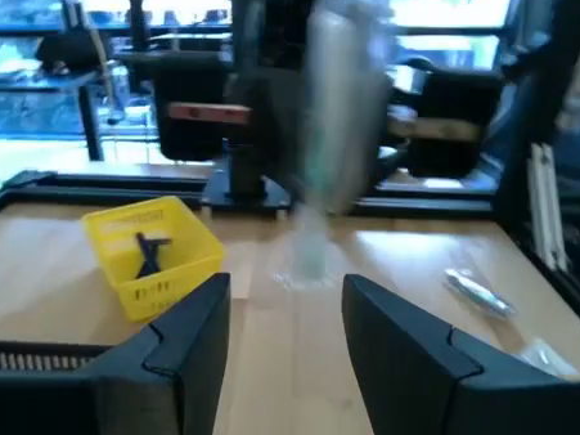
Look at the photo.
Q: Work out how far the point at (45, 234) is from the camera's viewpoint.
A: 51.8 cm
Q: How far apart, point to point, are the point at (421, 223) and the point at (174, 171)?
A: 38.8 cm
Q: Which has the lower depth value, the point at (542, 108) or the point at (174, 171)?
A: The point at (542, 108)
Q: Looking at this photo, is the point at (421, 223) farther from the camera than the point at (437, 351)? Return a boolean.
A: True
Q: Is the point at (66, 315) more in the foreground than the point at (408, 277)? Return a boolean.
A: True
Q: Q: distance between the point at (408, 277) and the point at (542, 108)?
A: 25.7 cm
